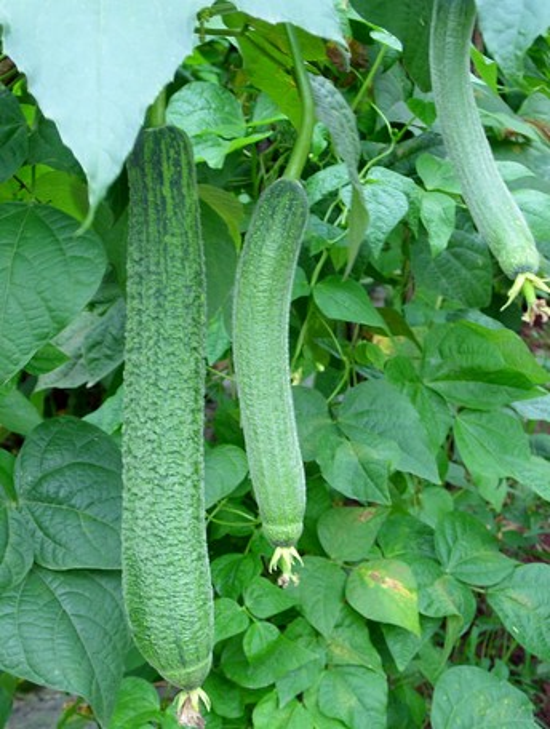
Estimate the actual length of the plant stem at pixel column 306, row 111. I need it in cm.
9.8
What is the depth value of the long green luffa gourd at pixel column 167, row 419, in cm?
95.1
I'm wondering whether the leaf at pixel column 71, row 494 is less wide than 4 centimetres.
No
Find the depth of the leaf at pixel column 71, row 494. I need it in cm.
122.3
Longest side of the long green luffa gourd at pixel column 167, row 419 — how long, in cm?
35.4
